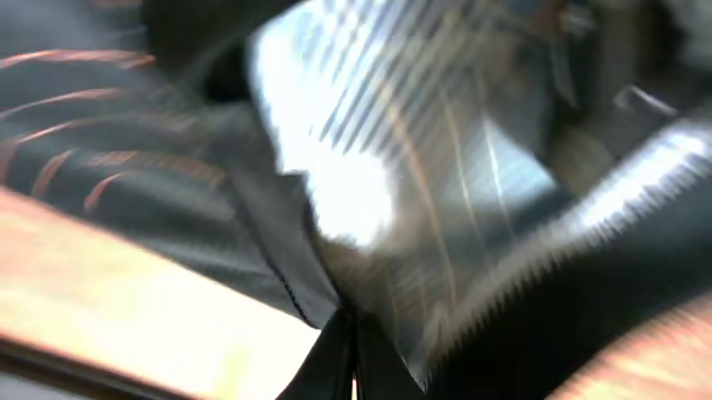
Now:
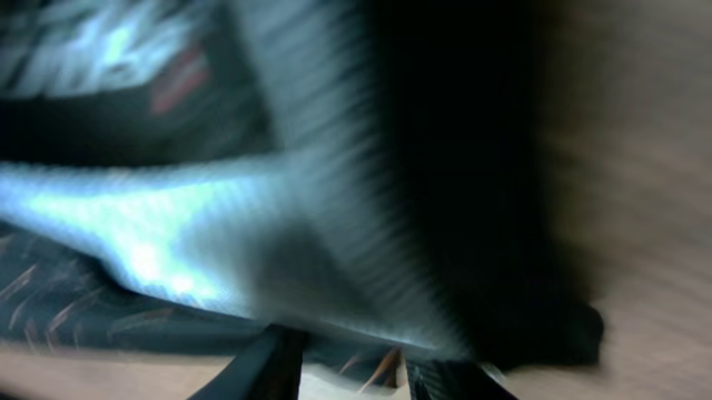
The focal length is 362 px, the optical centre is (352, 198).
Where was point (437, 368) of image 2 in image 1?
on the gripper
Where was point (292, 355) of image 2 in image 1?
on the gripper
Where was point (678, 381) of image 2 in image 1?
out of view
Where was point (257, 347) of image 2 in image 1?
on the gripper
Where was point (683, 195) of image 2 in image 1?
out of view
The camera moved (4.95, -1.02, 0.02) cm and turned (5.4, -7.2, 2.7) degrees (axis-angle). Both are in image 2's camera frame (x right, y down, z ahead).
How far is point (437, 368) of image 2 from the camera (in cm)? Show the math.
Same point in image 1: it moves with the camera, so can't triangulate
Depth by eye ≈ 6.9 cm
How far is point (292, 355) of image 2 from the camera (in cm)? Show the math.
Same point in image 1: it moves with the camera, so can't triangulate
Depth by eye ≈ 8.9 cm
